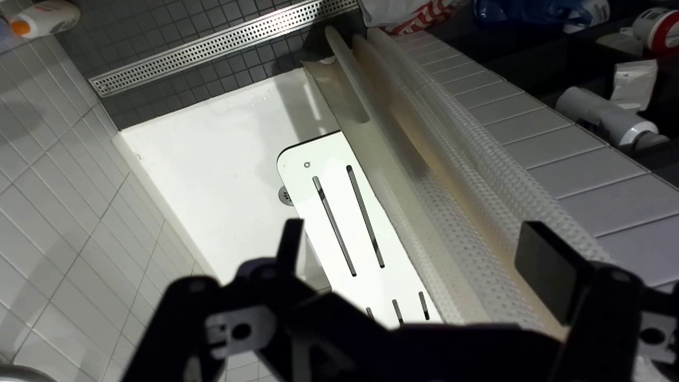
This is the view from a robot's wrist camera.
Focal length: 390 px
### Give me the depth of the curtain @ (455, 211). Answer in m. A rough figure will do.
0.5m.

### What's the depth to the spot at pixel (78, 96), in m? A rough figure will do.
1.3m.

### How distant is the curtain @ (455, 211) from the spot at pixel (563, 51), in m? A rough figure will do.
0.9m.

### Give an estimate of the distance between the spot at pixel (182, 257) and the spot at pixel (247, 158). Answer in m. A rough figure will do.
0.5m.

